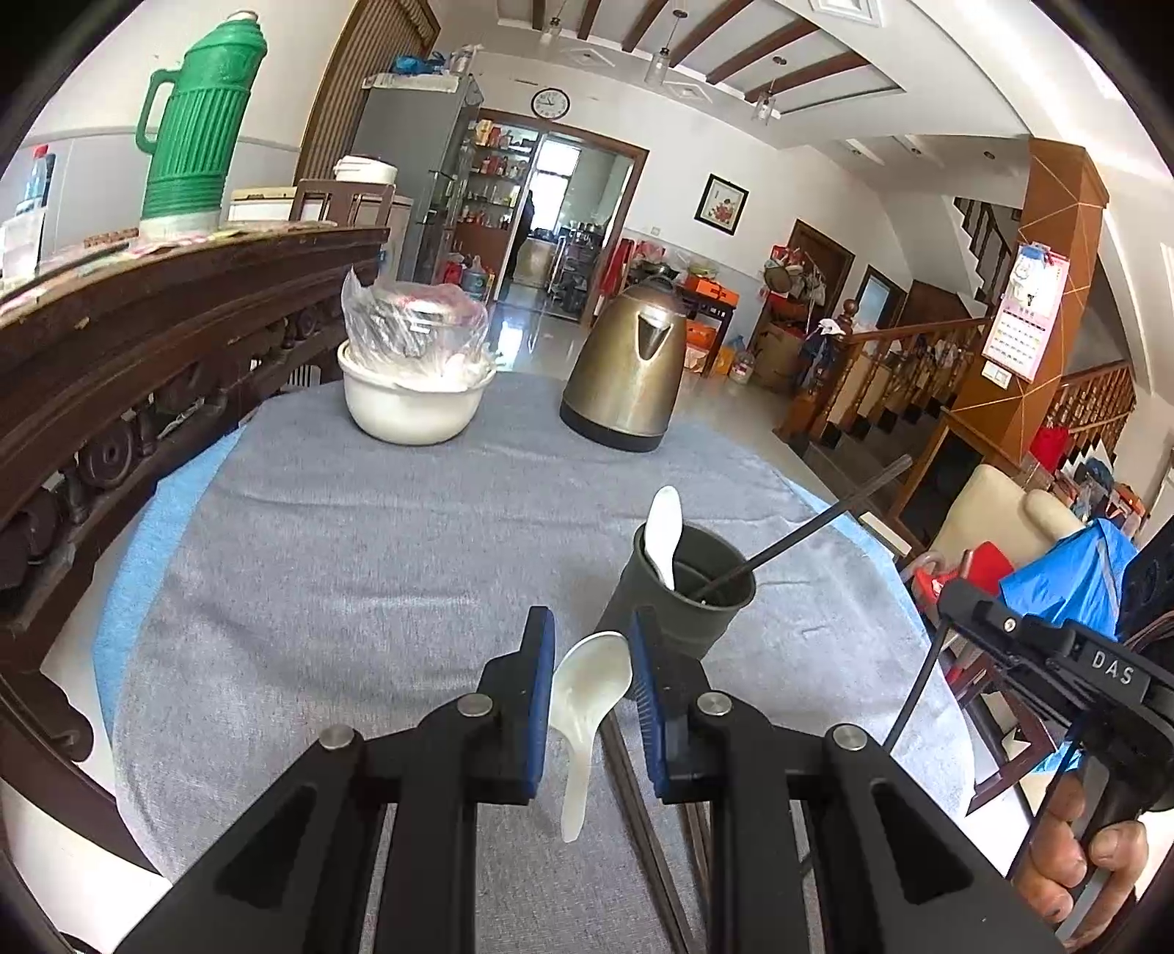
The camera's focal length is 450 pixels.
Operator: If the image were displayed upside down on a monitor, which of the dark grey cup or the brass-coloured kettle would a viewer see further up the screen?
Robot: The dark grey cup
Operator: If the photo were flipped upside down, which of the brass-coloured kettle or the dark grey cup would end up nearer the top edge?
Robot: The dark grey cup
